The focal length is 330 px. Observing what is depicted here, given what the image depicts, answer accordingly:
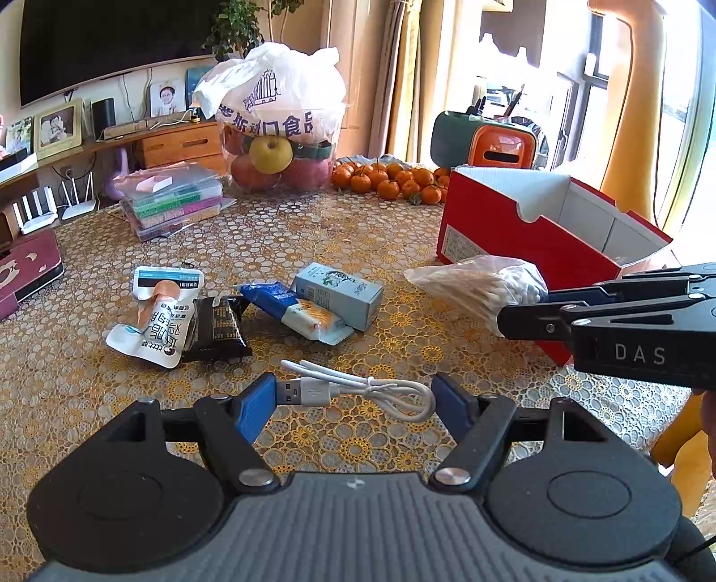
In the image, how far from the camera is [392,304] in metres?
0.315

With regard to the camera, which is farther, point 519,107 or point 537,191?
point 519,107

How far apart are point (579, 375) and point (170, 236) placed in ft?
1.649

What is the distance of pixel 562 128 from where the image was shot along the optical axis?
2.037 m

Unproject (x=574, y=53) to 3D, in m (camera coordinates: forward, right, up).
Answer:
(1.578, 1.651, 1.831)

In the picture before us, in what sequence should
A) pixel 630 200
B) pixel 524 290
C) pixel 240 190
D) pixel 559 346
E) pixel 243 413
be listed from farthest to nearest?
1. pixel 630 200
2. pixel 240 190
3. pixel 559 346
4. pixel 524 290
5. pixel 243 413

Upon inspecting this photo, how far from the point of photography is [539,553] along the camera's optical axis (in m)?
0.035

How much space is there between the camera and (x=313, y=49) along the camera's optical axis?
140.4 cm

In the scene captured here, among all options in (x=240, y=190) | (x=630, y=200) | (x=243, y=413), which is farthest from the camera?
(x=630, y=200)

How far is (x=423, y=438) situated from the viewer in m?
0.204

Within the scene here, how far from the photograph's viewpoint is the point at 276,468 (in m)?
0.180

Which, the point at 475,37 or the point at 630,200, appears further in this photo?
the point at 475,37

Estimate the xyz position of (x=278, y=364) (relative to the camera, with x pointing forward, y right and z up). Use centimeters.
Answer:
(24.7, -5.8, -5.0)

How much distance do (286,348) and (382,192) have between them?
0.357 metres

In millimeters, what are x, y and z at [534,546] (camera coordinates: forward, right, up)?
(36, 29, -40)

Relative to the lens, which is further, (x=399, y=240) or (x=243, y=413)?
(x=399, y=240)

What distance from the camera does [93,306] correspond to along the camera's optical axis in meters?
0.275

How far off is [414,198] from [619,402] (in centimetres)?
42.3

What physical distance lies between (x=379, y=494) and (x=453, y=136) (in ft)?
2.172

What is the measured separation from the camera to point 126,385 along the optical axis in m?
0.211

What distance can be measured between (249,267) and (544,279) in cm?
29.4

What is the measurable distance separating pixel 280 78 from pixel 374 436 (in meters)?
0.443

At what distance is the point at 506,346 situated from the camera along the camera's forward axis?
278 mm
